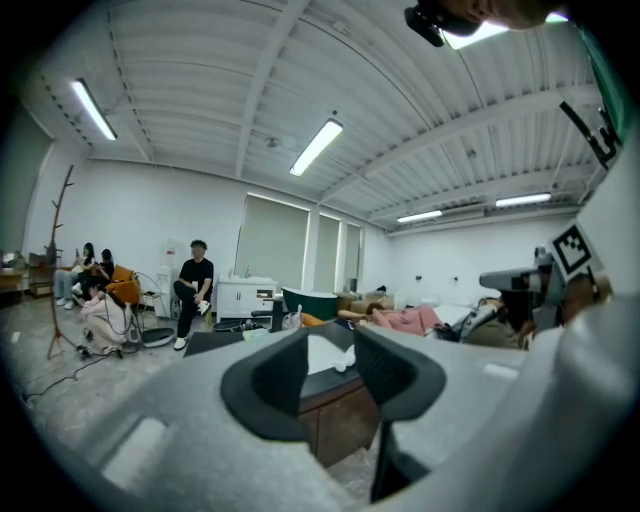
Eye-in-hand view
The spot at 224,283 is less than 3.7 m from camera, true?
yes

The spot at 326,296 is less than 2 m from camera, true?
no

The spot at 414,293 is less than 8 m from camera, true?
yes

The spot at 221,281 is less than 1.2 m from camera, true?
no

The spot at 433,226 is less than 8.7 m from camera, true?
yes

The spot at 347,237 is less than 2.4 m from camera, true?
no

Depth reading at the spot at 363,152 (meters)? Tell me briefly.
That's 1.98 m.

